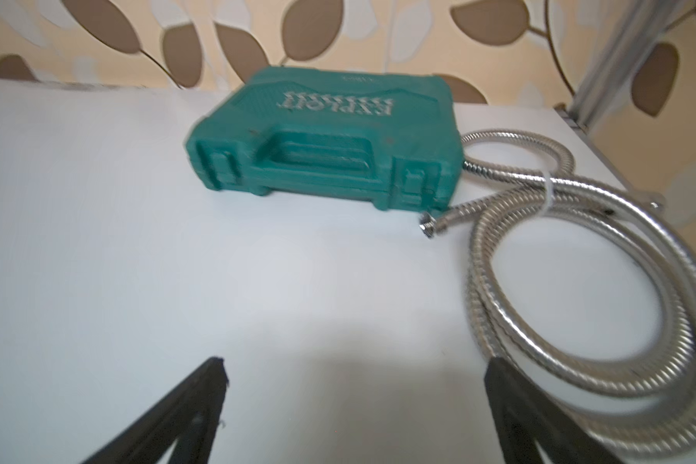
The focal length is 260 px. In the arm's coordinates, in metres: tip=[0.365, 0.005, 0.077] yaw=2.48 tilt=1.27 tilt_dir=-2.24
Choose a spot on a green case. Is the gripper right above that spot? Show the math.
Green case: at (323, 136)
Going straight down, the gripper lands at: (352, 423)
Offset right in the picture ≈ -0.028 m
Offset up in the picture ≈ 0.200 m
Picture right, in the arm's axes = (cos(yaw), sin(yaw)) = (cos(2.48), sin(2.48)) = (-0.789, 0.614)
Picture up, in the arm's axes = (-sin(yaw), cos(yaw)) = (-0.614, -0.789)
Move = offset right × picture right + offset up × picture up = -0.028 × (-0.789, 0.614) + 0.200 × (-0.614, -0.789) = (-0.101, -0.175) m
Target = tip + move = (0.365, 0.005) + (-0.101, -0.175) = (0.264, -0.170) m
Length of the move = √((-0.101)² + (-0.175)²) = 0.202 m
Lined up (within 0.02 m)? 0.202 ≥ 0.02, so no
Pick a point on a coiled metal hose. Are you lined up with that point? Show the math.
Coiled metal hose: at (580, 209)
Going straight down, the gripper lands at: (352, 423)
Offset right in the picture ≈ 0.199 m
Offset up in the picture ≈ 0.142 m
Picture right, in the arm's axes = (cos(yaw), sin(yaw)) = (cos(2.48), sin(2.48)) = (-0.789, 0.614)
Picture up, in the arm's axes = (-sin(yaw), cos(yaw)) = (-0.614, -0.789)
Move = offset right × picture right + offset up × picture up = 0.199 × (-0.789, 0.614) + 0.142 × (-0.614, -0.789) = (-0.244, 0.010) m
Target = tip + move = (0.365, 0.005) + (-0.244, 0.010) = (0.121, 0.015) m
Length of the move = √((-0.244)² + 0.010²) = 0.244 m
Lined up (within 0.02 m)? 0.244 ≥ 0.02, so no
